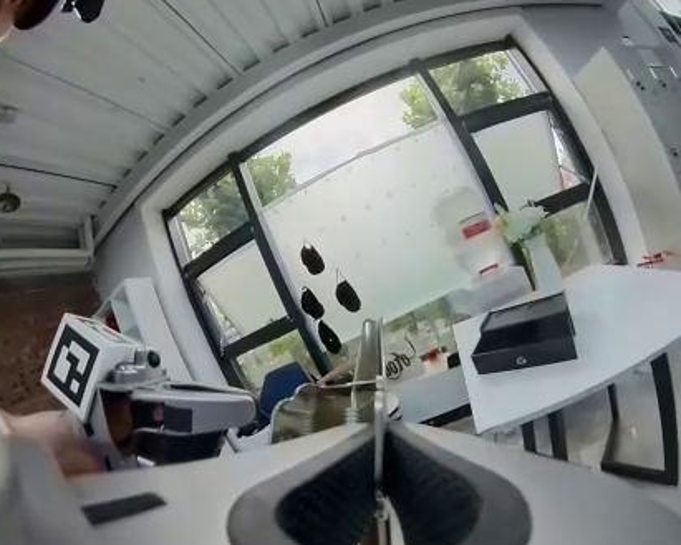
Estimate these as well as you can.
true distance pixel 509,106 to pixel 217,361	3.34 meters
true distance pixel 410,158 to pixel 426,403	1.80 meters
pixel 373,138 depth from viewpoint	1.88 meters
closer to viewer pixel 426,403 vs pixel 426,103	pixel 426,403
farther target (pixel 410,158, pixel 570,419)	pixel 410,158
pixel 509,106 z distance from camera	1.54 meters
